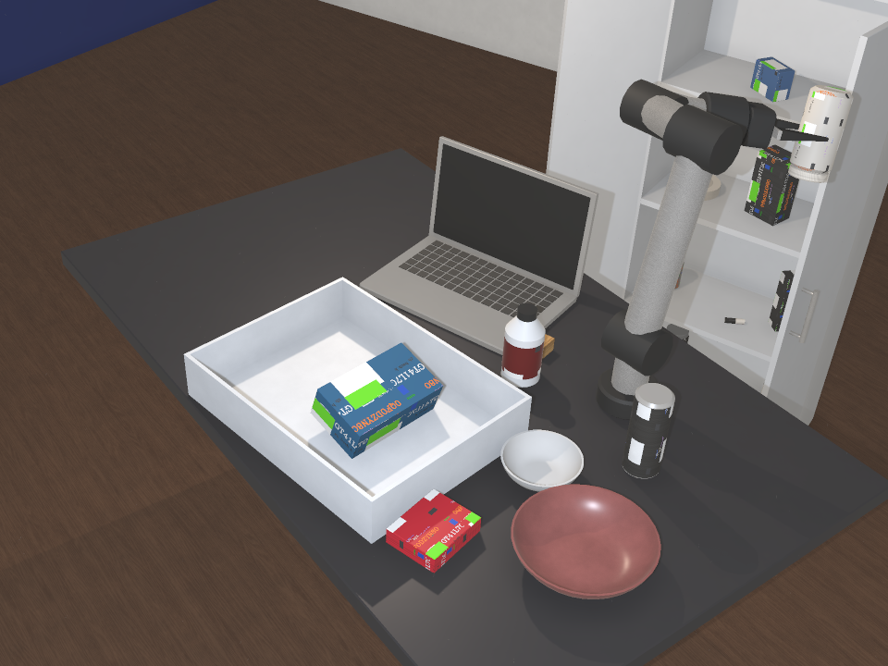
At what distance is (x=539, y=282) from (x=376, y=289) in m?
0.279

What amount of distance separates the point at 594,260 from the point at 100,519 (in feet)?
4.463

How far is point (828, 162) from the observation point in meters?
1.683

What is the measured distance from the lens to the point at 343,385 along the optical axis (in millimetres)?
1546

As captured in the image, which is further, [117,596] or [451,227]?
[117,596]

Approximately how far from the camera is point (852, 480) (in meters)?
1.554

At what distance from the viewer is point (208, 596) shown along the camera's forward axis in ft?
8.143

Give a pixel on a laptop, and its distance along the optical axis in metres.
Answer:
(491,247), 1.932 metres

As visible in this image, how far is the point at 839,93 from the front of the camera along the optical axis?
1.643 m

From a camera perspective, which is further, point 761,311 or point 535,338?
point 761,311

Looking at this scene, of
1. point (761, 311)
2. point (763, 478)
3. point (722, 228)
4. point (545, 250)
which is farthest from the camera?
point (761, 311)

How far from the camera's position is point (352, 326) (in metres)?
1.788

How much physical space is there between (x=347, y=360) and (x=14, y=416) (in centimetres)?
157.0

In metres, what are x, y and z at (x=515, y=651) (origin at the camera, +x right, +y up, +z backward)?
(0.083, -0.371, -1.297)

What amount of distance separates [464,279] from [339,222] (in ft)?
0.978

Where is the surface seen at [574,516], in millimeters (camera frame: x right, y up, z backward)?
(171, -240, -1458)

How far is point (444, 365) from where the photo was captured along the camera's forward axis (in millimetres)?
1661

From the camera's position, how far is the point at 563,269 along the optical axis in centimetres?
186.2

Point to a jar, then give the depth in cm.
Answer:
[823,123], 165.7 cm
